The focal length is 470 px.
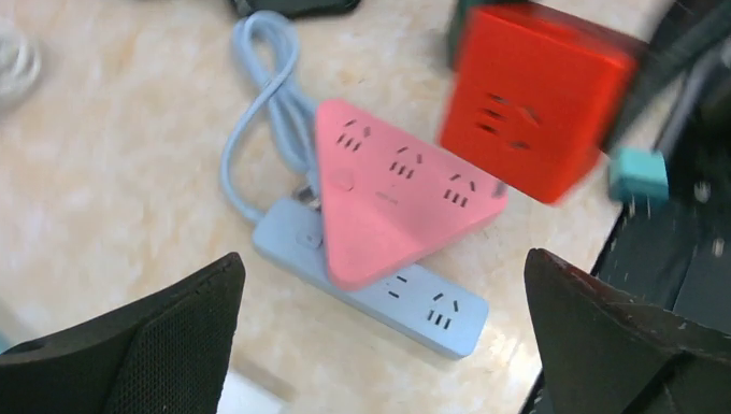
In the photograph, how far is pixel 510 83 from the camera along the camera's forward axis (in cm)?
16.9

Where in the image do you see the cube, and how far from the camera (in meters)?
[535,97], 0.164 meters

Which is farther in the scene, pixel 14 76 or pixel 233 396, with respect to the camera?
pixel 14 76

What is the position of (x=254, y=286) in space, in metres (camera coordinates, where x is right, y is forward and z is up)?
(-0.080, 0.341, -0.057)

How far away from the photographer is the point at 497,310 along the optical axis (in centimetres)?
34.8

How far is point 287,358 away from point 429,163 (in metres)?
0.165

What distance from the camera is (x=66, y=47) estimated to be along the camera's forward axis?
42.3cm

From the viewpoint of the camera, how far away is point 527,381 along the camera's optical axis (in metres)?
0.327

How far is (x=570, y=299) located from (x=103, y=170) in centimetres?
36.8

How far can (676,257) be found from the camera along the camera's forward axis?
37.6 centimetres

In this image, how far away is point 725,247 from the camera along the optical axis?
0.381 metres

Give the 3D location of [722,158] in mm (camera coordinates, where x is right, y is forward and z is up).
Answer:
(335, 415, 45)

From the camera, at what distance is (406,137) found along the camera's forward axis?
32.8 centimetres

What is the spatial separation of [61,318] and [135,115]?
0.560 ft

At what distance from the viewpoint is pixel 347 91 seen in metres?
0.429

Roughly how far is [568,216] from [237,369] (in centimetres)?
28.8

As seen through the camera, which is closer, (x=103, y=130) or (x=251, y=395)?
(x=251, y=395)

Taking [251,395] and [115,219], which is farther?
[115,219]
